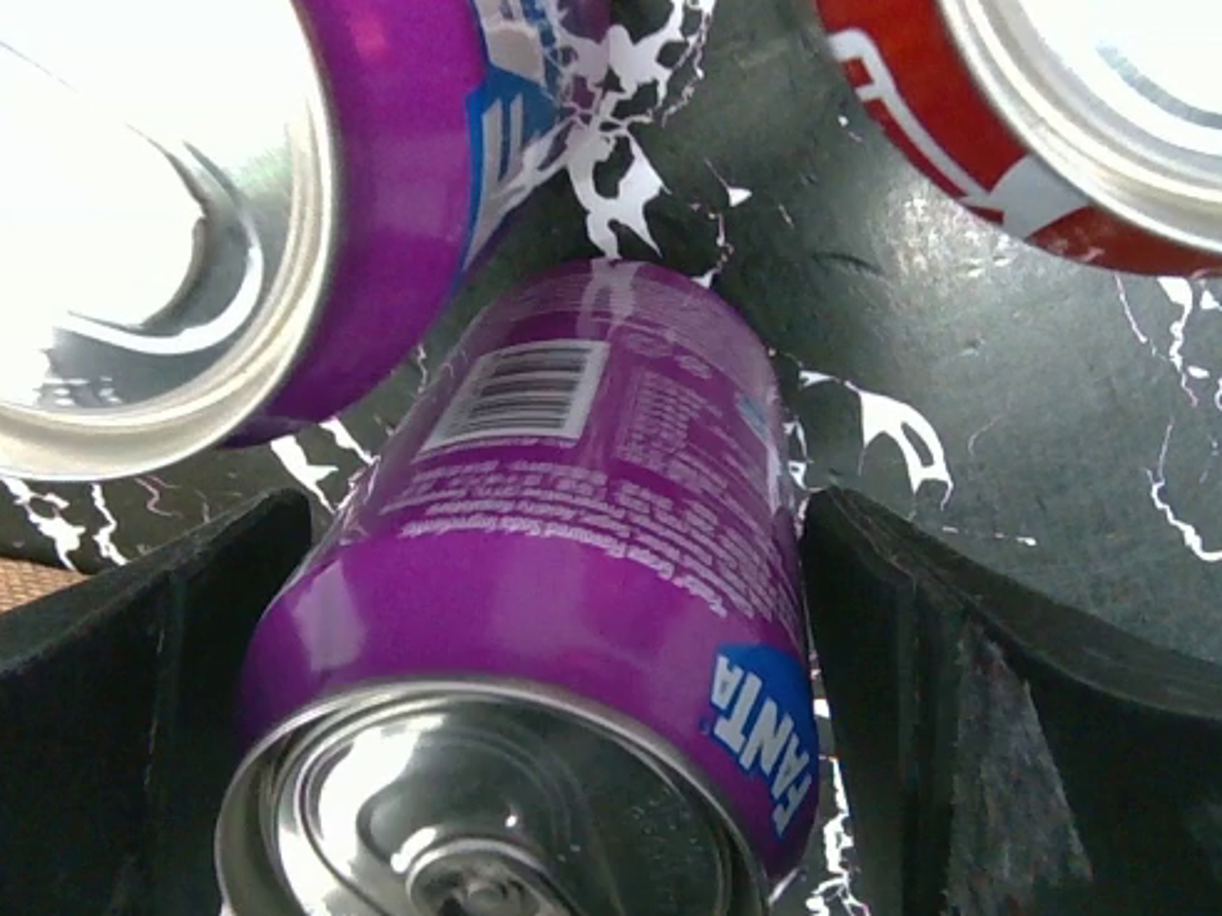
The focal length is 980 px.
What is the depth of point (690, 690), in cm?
8.5
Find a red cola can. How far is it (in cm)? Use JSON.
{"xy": [1111, 6], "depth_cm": 5.6}
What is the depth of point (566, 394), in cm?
11.8
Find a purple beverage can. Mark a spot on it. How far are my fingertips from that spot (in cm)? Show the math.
Where the fingertips would meet: at (558, 505), depth ≈ 14.9 cm
Purple beverage can: at (528, 703), depth ≈ 8.0 cm
Forward = object depth - fingertip depth = 8.0 - 14.9 = -6.9 cm
Right of the fingertips ≈ 0.1 cm
Down from the fingertips ≈ 0.9 cm
Straight-line distance = √(forward² + right² + down²) = √((-6.9)² + 0.1² + 0.9²) = 7.0 cm
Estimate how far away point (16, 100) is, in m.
0.065
